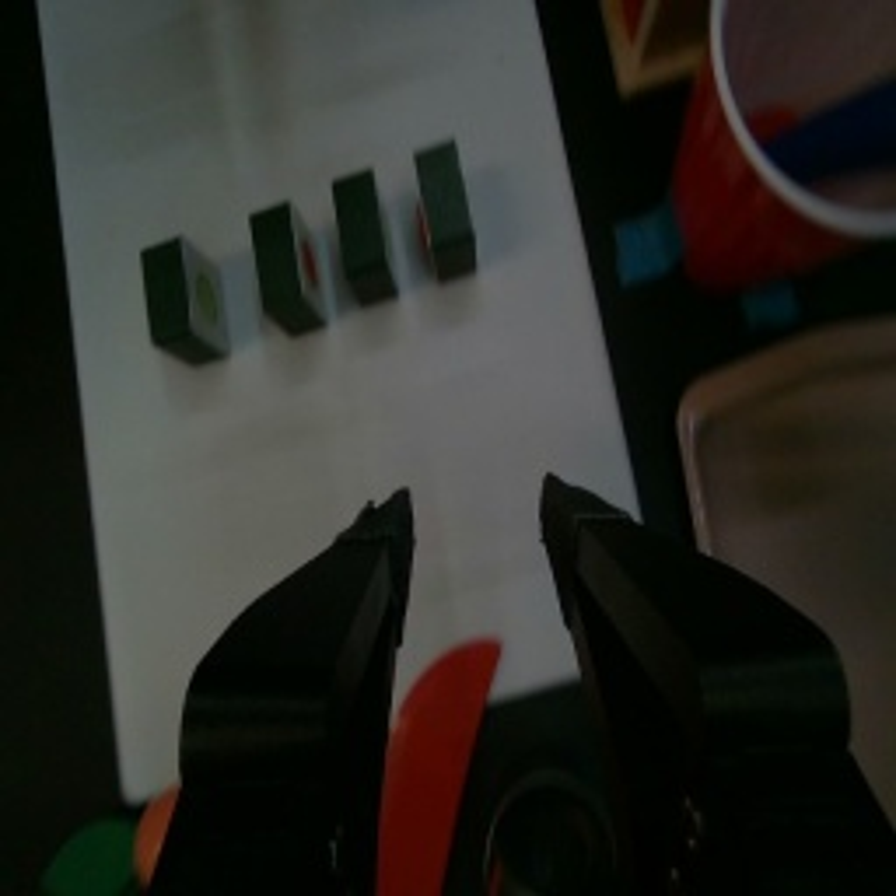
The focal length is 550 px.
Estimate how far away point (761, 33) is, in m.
0.209
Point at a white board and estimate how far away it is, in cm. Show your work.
Position in the image: (211, 484)
Endpoints: (81, 401), (603, 346)
Apparent span = sqrt((603 - 81)^2 + (401 - 346)^2) = 525 px
True span: about 27.2 cm
Depth = focal length * true span / apparent span = 550 * 27.2 / 525 = 28.5 cm
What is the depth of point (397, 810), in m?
0.252
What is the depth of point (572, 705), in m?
0.255
